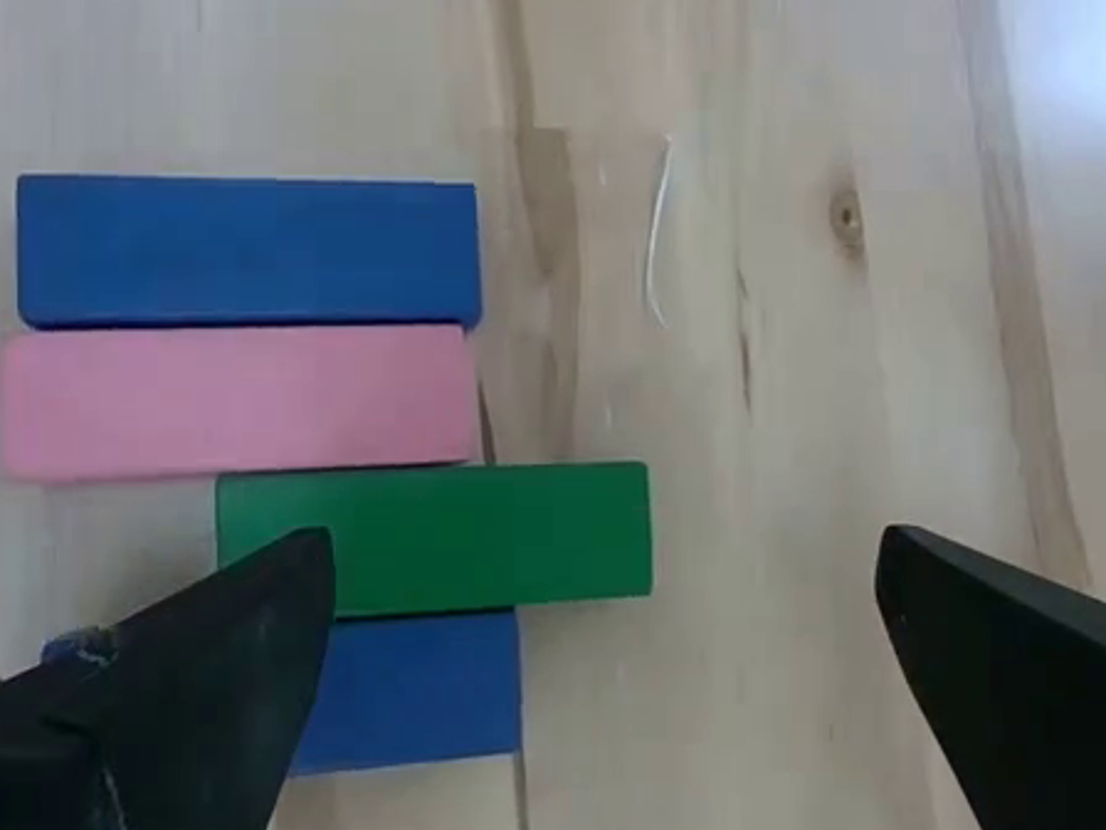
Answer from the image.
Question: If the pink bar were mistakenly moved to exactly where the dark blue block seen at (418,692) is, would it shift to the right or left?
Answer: right

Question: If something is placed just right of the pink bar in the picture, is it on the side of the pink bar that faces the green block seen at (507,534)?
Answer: yes

